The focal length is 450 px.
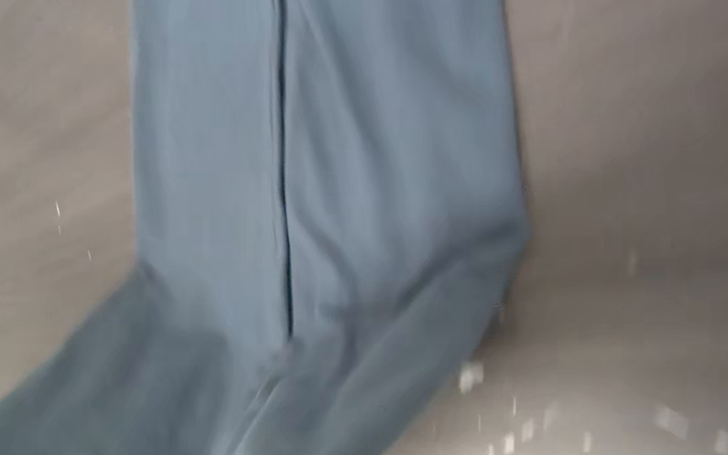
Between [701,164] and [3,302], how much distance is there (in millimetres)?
556

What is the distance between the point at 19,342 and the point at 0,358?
0.054 metres

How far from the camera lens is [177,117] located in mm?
285

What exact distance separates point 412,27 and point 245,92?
3.76 inches

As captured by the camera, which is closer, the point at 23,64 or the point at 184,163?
the point at 184,163

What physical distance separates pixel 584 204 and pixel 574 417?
0.237ft

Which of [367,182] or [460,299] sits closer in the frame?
[460,299]

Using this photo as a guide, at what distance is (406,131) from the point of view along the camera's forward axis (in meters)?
0.206

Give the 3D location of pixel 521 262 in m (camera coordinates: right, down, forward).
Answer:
(0.059, 0.014, 0.187)

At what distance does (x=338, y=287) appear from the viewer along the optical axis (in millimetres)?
211

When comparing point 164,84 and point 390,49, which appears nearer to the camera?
point 390,49

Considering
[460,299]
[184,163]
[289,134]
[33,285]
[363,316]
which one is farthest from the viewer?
[33,285]

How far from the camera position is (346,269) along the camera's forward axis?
0.694 ft

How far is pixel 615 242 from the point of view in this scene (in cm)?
17.4

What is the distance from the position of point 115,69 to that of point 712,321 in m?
0.373

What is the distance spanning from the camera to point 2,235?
43.3cm

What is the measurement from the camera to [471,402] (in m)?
0.188

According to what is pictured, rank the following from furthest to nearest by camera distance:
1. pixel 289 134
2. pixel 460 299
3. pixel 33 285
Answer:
1. pixel 33 285
2. pixel 289 134
3. pixel 460 299

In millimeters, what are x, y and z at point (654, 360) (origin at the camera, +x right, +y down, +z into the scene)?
(95, 43, 163)

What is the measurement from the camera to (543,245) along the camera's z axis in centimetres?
18.4

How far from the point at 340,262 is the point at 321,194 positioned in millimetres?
33

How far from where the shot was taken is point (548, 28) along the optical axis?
19.4cm

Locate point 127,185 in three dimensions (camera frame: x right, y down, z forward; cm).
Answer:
(-17.4, -2.9, 31.7)
